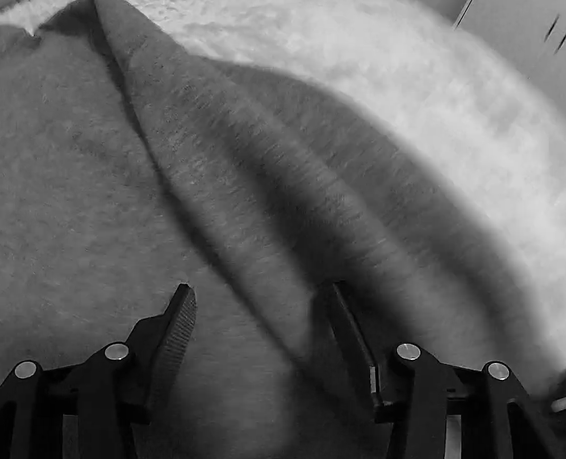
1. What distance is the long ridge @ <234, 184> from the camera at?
Approximately 5.0 in.
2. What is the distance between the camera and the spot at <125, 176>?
Approximately 5.0 in.
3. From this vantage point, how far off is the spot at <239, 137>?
Approximately 5.0 in.
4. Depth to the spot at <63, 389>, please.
Approximately 2.4 in.
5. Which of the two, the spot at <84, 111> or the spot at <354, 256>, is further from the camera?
The spot at <84, 111>.
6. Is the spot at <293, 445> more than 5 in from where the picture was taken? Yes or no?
No.
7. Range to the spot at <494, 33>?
Approximately 46.0 in.
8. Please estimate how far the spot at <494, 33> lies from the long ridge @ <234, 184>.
Approximately 72.2 in.
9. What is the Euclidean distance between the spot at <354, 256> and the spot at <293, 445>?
Approximately 2.8 in.
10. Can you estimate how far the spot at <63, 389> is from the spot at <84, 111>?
Approximately 5.7 in.
